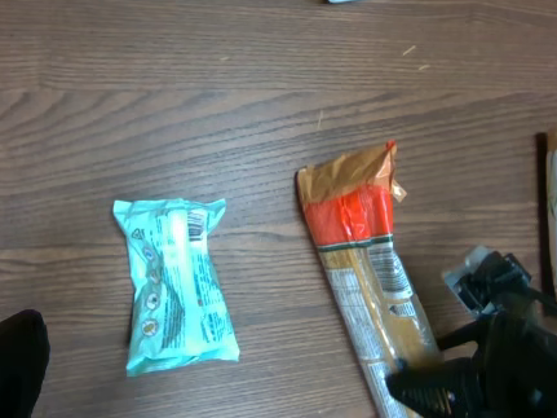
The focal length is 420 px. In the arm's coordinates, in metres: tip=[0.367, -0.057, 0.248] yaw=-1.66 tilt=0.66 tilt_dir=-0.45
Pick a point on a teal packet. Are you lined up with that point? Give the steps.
Teal packet: at (182, 325)
Spot straight below the gripper: (177, 278)
Error right in the image ~ 0.006 m
Error up in the image ~ -0.034 m
Image right, in the arm's axes = (cos(yaw), sin(yaw)) = (cos(-1.66), sin(-1.66)) = (-0.089, -0.996)
Image up, in the arm's axes = (-sin(yaw), cos(yaw)) = (0.996, -0.089)
Move = error right * image right + error up * image up = 0.006 * (-0.089, -0.996) + (-0.034) * (0.996, -0.089) = (-0.034, -0.003) m
Goal = tip + move = (0.367, -0.057) + (-0.034, -0.003) = (0.333, -0.060) m
Length of the move = sqrt((-0.034)**2 + (-0.003)**2) = 0.034 m
Lined up (within 0.02 m)? 0.034 >= 0.02, so no
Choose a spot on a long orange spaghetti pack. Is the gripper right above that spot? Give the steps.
Long orange spaghetti pack: at (349, 187)
Spot straight below the gripper: (177, 278)
Error right in the image ~ 0.126 m
Error up in the image ~ 0.071 m
Image right, in the arm's axes = (cos(yaw), sin(yaw)) = (cos(-1.66), sin(-1.66)) = (-0.089, -0.996)
Image up, in the arm's axes = (-sin(yaw), cos(yaw)) = (0.996, -0.089)
Move = error right * image right + error up * image up = 0.126 * (-0.089, -0.996) + 0.071 * (0.996, -0.089) = (0.060, -0.132) m
Goal = tip + move = (0.367, -0.057) + (0.060, -0.132) = (0.427, -0.189) m
Length of the move = sqrt(0.060**2 + (-0.132)**2) = 0.145 m
Lined up (within 0.02 m)? 0.145 >= 0.02, so no
